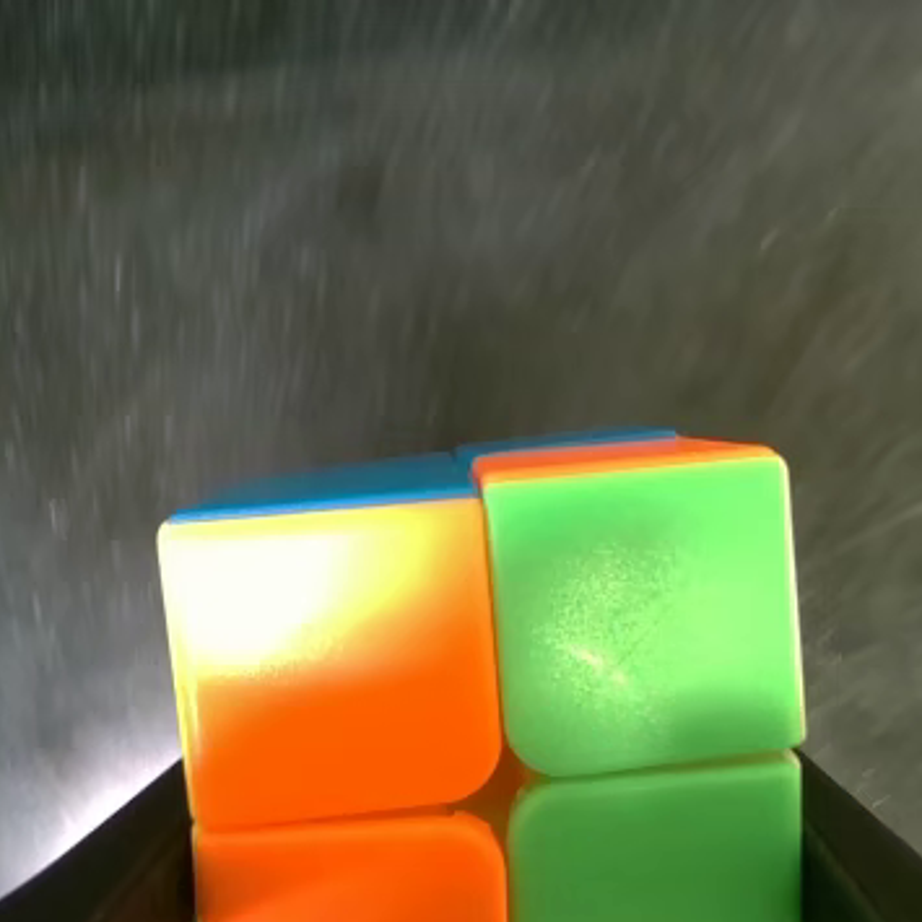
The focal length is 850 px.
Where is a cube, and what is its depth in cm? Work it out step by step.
Pixel: (640, 533)
Endpoints: (497, 619), (789, 586)
Apparent size = √((789 - 497)² + (619 - 586)²) = 294 px
Physical size ≈ 2.7 cm
Depth = focal length · physical size / apparent size = 850 · 2.7 / 294 = 7.8 cm
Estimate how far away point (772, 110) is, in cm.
19.4
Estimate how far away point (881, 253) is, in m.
0.19
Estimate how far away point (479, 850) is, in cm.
7.5
